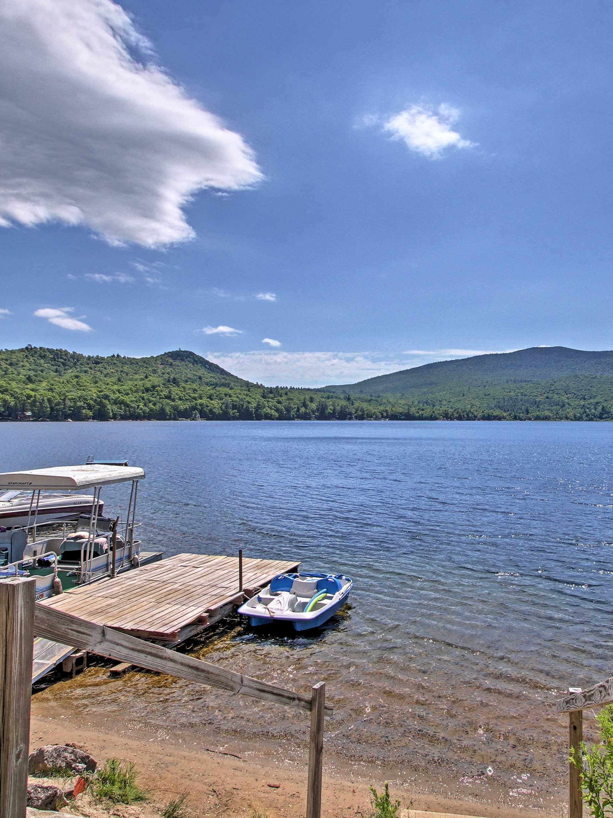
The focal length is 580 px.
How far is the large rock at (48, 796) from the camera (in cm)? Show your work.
Edge pixels: (26, 800), (65, 800)
Actual size ≈ 37.2 cm
Apparent size = 65 - 26 = 39 px
Depth = focal length * actual size / apparent size = 580 * 37.2 / 39 = 553.2 cm
